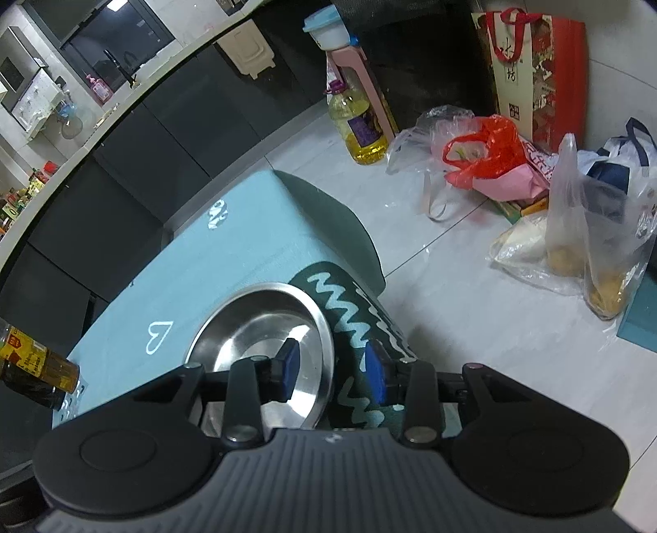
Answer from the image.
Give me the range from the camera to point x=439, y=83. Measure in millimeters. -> 687 mm
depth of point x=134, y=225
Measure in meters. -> 1.232 m
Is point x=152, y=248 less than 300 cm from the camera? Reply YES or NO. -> YES
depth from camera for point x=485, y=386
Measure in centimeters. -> 7.3 cm
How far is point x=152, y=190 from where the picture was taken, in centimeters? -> 139.6 cm
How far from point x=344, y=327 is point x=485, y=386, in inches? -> 4.5 in
